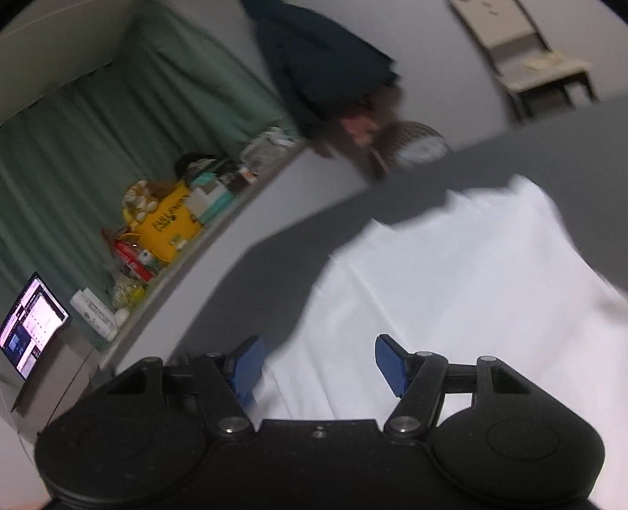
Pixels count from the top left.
The range from the camera to pixel 112,61 is 99.2 cm.
The camera sees pixel 497,193 at a depth of 32.5 cm.
The distance between the lens and pixel 391,82 is 120.0 cm.
